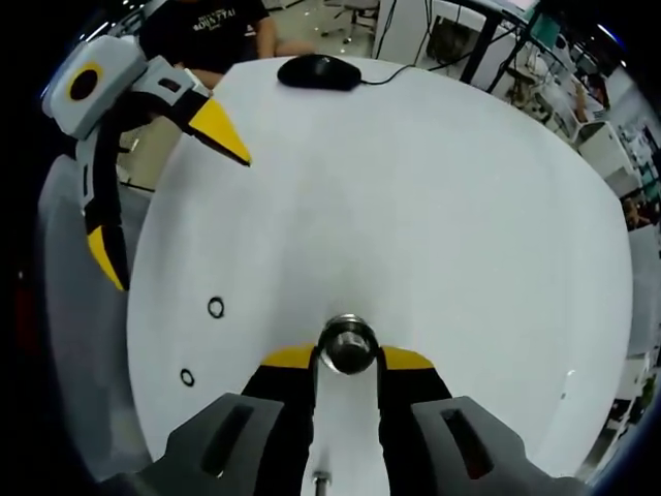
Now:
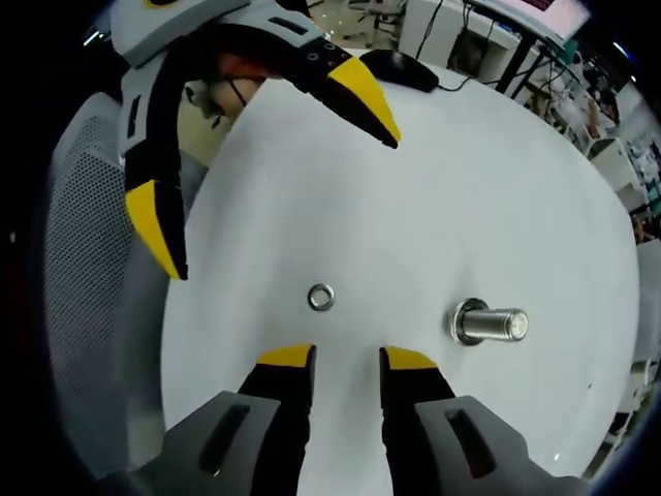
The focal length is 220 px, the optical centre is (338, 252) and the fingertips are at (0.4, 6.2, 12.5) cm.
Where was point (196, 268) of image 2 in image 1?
[149, 282]
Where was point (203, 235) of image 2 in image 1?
[152, 256]
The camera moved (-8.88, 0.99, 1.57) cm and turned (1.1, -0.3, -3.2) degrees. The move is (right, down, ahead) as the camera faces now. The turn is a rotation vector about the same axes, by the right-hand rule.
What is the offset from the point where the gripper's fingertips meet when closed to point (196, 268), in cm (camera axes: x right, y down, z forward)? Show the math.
Match in image 1: (149, 282)
Lens distortion: too large to triangulate
Depth by eye ~ 15.6 cm
Right of the camera ~ -11.9 cm
Down from the camera ~ 1.3 cm
Offset = (right, down, depth) - fingertips = (-11.9, 1.3, 15.6) - (0.4, 6.2, 12.5) = (-12.3, -4.9, 3.1) cm
Is that point where the fingertips would close? no
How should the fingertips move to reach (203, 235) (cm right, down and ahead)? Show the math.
Match in image 1: (152, 256)
Lens distortion: too large to triangulate
Depth by eye ~ 16.3 cm
Right of the camera ~ -11.6 cm
Down from the camera ~ -1.5 cm
Offset = (right, down, depth) - fingertips = (-11.6, -1.5, 16.3) - (0.4, 6.2, 12.5) = (-12.0, -7.7, 3.8) cm
Is that point where the fingertips would close? no
